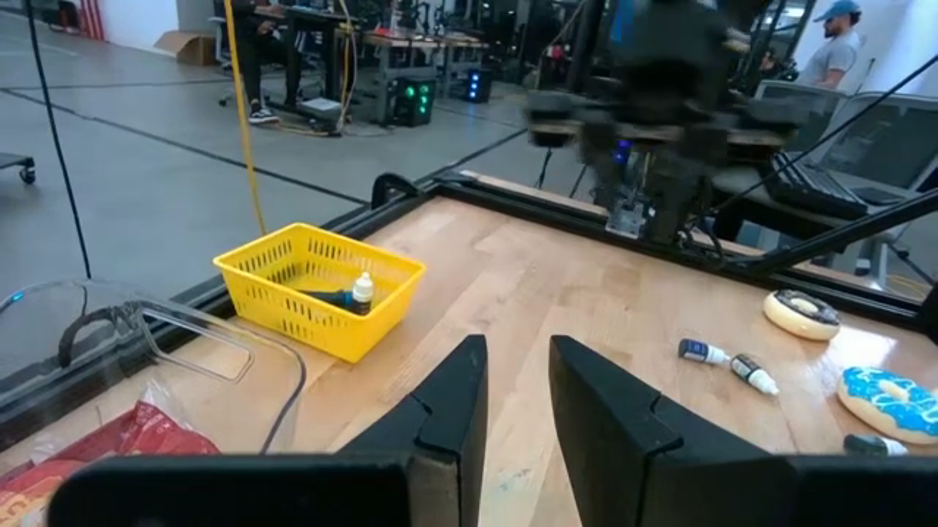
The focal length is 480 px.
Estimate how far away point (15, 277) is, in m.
1.719
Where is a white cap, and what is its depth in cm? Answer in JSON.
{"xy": [362, 292], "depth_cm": 43.1}
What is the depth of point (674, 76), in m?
0.311
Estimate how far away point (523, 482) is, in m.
0.323
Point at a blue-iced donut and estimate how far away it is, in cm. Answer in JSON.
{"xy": [894, 404], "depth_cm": 42.0}
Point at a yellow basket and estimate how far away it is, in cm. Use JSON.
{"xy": [304, 258], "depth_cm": 48.9}
